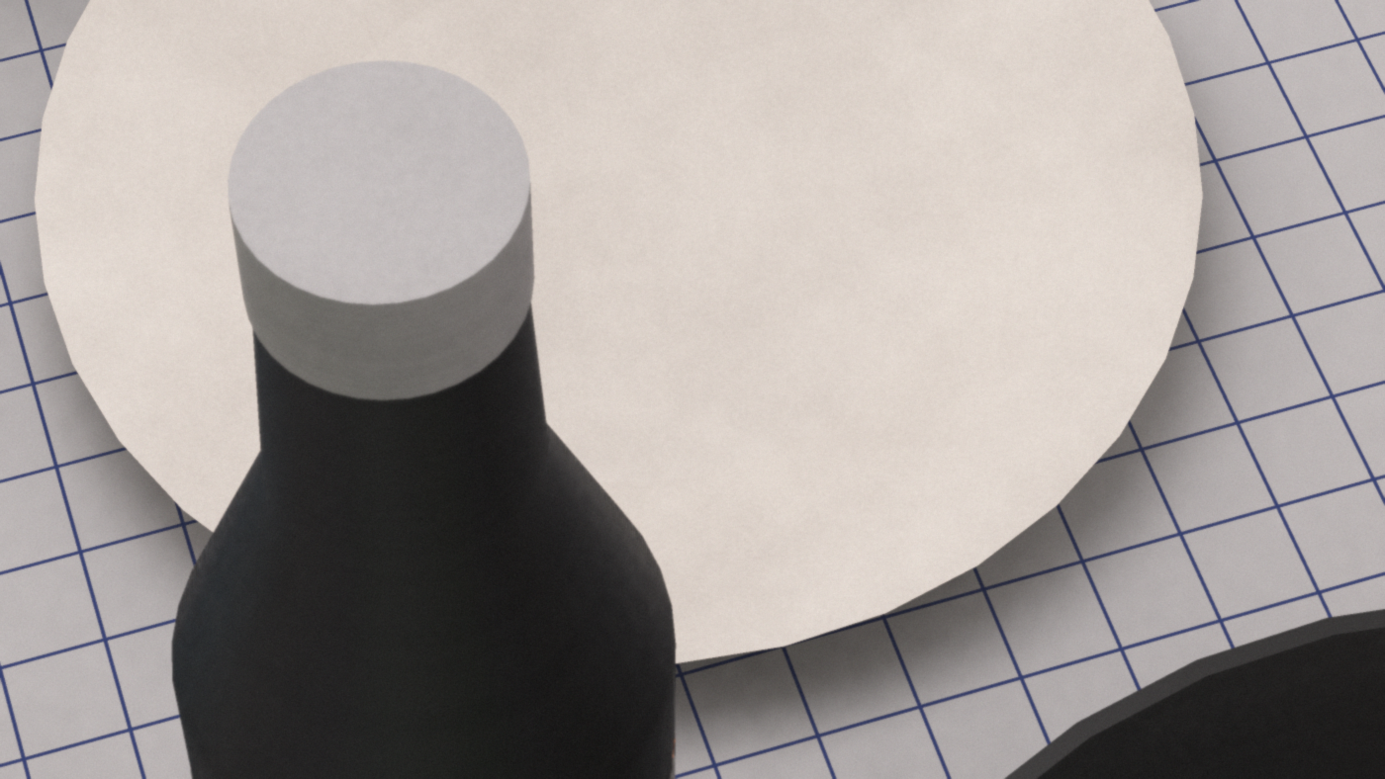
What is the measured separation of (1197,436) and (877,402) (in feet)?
0.176

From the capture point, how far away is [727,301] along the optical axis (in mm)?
657

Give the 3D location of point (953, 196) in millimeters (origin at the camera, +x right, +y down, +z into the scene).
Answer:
(44, -33, 668)

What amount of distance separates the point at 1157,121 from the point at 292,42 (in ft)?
0.492

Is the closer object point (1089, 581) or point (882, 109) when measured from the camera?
point (1089, 581)

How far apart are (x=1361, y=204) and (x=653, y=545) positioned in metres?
0.143

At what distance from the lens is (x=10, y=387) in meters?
0.651

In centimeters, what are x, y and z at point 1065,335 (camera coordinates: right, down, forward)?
(6.1, -0.9, 64.2)

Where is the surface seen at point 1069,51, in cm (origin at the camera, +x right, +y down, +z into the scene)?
(6.5, -5.8, 67.4)

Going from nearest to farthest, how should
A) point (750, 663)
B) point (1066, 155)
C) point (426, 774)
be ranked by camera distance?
point (426, 774), point (750, 663), point (1066, 155)

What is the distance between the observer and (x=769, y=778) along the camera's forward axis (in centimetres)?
61.2

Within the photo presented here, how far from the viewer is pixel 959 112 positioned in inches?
26.61

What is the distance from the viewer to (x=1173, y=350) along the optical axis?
25.87 inches

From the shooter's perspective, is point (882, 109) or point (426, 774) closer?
point (426, 774)

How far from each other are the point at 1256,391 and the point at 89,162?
0.199 meters

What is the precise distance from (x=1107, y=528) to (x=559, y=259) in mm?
103

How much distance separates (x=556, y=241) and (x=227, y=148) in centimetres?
5.9

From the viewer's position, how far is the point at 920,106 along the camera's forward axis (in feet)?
2.228

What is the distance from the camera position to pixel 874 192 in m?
0.669

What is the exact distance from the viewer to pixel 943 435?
2.081ft

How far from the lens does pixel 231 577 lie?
44.3cm

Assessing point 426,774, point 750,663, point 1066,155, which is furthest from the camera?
point 1066,155
